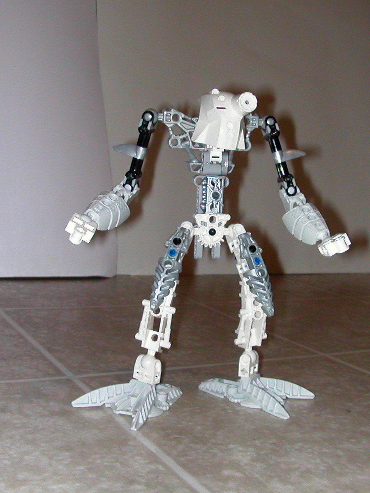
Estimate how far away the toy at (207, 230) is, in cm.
44.6
